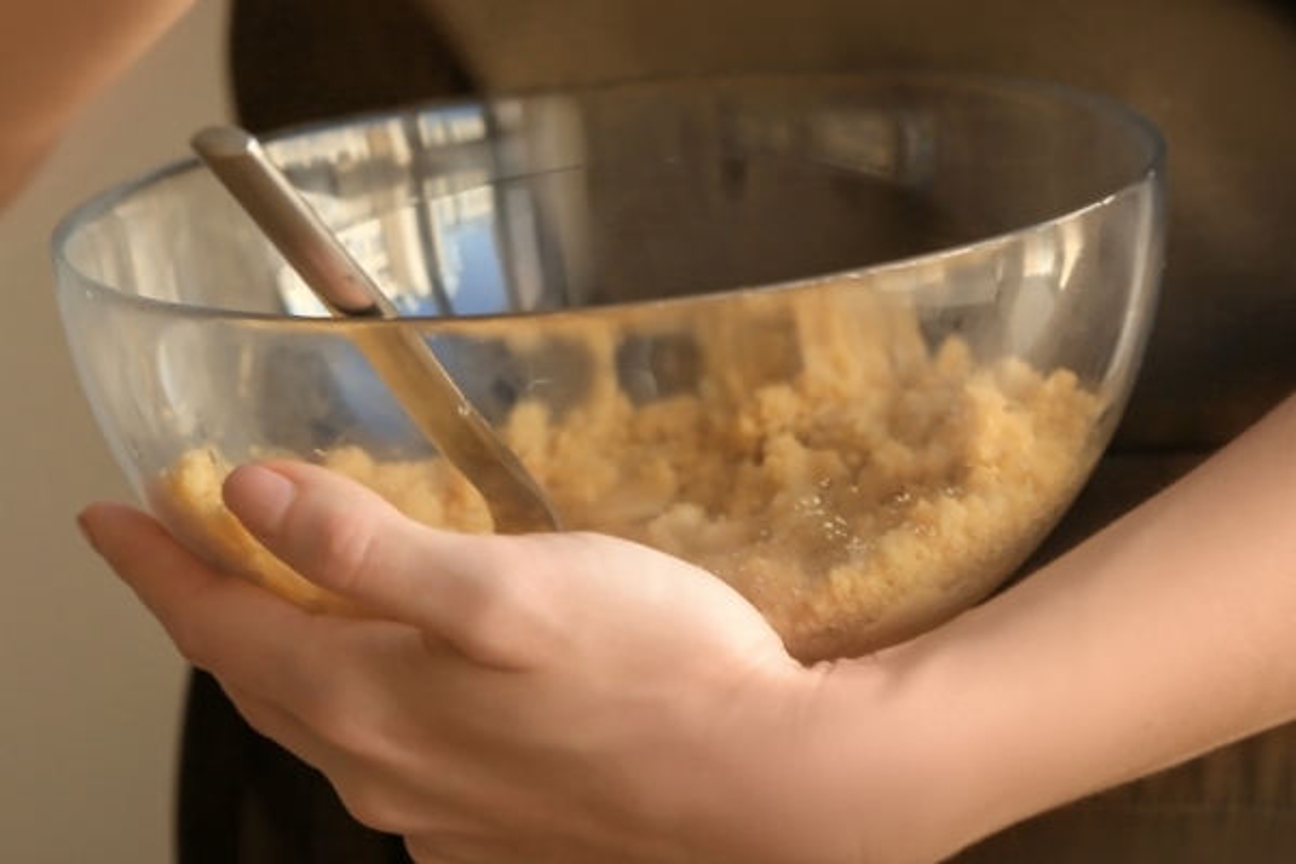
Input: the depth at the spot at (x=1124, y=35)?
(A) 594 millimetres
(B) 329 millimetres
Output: (A)
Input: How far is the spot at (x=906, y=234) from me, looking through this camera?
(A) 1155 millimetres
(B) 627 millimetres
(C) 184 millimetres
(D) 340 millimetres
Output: (B)
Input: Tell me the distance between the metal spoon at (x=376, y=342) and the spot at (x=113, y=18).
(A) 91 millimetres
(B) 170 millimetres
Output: (B)
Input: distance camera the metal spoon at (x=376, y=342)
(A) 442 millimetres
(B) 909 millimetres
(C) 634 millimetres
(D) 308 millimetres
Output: (A)
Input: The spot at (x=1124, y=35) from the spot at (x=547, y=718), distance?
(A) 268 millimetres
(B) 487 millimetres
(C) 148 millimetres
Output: (A)
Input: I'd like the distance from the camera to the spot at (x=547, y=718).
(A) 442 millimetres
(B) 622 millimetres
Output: (A)
